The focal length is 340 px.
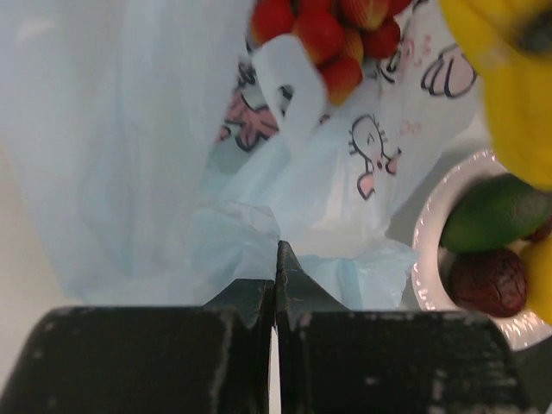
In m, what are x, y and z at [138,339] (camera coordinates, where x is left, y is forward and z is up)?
(0.014, 0.033, -0.013)

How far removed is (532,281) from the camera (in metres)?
0.31

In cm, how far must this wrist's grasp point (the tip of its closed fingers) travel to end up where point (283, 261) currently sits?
3.2

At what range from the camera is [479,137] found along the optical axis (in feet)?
1.14

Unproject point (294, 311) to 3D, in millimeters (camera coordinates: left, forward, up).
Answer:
(-4, 76, -23)

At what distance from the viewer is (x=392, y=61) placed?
0.31 meters

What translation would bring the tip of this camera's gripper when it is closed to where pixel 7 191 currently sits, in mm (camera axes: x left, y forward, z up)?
(238, 145, 33)

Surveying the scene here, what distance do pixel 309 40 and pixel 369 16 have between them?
0.172 feet

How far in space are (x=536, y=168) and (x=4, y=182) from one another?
37.4 cm

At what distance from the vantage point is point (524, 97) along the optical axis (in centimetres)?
10.0

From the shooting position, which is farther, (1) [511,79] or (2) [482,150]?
(2) [482,150]

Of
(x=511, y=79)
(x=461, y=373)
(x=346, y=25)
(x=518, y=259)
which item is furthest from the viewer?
(x=518, y=259)

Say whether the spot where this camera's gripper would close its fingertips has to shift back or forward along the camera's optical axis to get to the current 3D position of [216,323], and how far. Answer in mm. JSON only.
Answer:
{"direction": "back", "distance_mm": 115}

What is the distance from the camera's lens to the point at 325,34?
0.848ft

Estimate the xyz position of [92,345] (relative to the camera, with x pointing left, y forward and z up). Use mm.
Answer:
(18, 32, -13)

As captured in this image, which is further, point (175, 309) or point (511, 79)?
point (511, 79)

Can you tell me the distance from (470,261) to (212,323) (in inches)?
13.64

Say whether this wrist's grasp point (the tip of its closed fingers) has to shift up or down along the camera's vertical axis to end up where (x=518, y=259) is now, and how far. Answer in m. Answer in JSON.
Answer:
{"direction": "down", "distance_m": 0.028}

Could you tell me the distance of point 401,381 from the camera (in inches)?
1.19

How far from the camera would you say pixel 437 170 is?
0.34 m

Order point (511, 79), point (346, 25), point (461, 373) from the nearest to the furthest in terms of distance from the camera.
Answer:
point (461, 373)
point (511, 79)
point (346, 25)

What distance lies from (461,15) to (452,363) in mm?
125

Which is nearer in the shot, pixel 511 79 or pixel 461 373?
pixel 461 373

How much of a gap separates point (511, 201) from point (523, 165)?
0.686 feet

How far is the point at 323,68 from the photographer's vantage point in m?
0.28

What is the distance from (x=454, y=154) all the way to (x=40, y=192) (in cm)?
41.1

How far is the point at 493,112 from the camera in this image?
10.8 centimetres
